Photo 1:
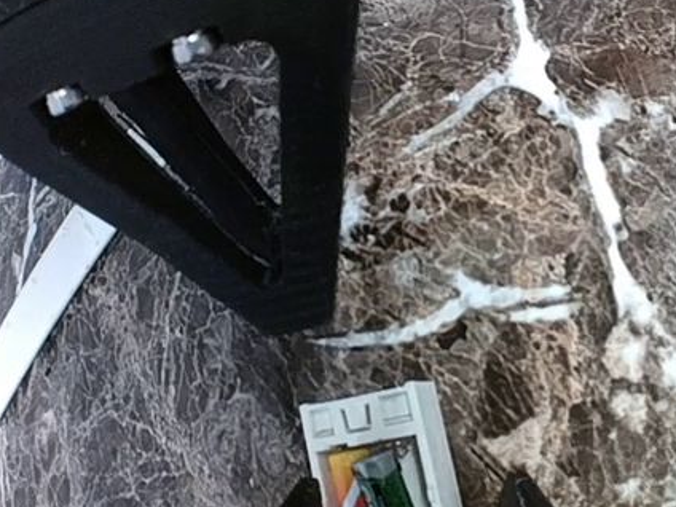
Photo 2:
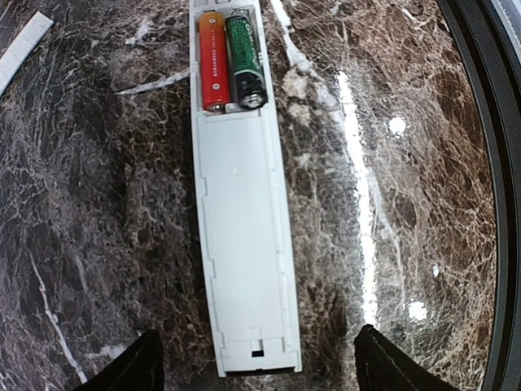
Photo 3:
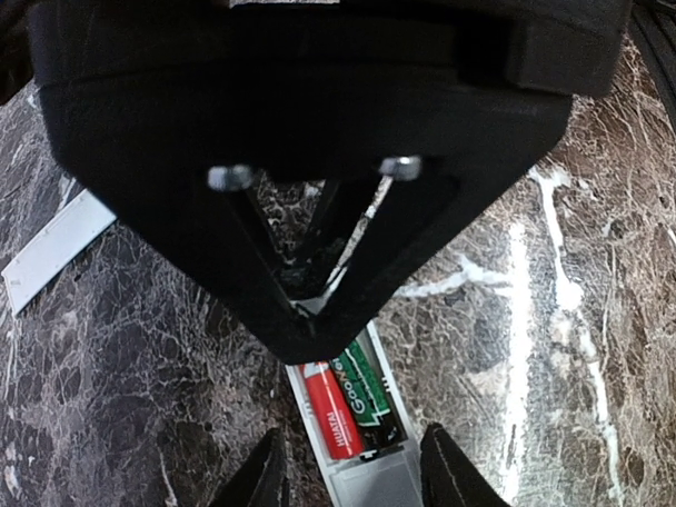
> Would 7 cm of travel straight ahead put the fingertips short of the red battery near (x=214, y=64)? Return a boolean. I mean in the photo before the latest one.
false
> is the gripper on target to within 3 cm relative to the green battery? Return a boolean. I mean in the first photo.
true
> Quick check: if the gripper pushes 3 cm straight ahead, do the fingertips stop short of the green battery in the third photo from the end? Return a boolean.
false
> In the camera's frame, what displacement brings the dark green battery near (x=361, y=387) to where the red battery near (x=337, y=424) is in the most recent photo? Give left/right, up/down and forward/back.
0.7 cm to the left, then 1.0 cm down, then 0.3 cm back
